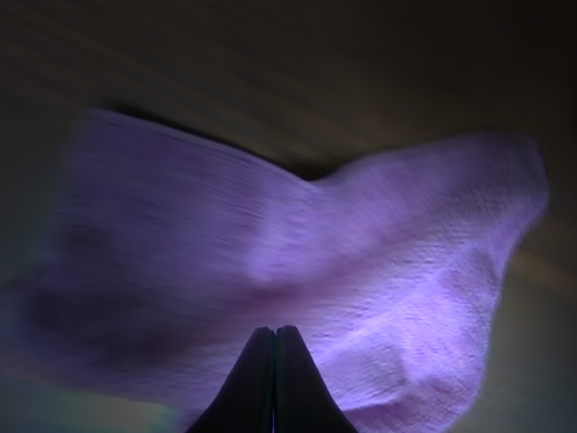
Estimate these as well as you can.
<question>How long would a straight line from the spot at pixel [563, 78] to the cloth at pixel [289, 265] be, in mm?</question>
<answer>192 mm</answer>
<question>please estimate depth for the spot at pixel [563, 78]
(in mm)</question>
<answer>228 mm</answer>
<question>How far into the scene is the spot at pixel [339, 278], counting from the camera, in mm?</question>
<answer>239 mm</answer>
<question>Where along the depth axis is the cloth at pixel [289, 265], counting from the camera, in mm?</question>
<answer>240 mm</answer>
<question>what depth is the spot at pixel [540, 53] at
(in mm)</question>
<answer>225 mm</answer>
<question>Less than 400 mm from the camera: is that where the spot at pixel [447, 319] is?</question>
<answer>Yes</answer>
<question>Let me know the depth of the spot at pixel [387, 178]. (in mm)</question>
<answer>233 mm</answer>
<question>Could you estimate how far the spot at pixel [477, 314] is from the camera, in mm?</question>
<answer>248 mm</answer>
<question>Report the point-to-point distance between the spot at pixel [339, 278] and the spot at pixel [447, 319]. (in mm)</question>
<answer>75 mm</answer>
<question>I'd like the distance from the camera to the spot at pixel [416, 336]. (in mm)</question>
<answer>249 mm</answer>
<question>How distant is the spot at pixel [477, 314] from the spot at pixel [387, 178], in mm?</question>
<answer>104 mm</answer>
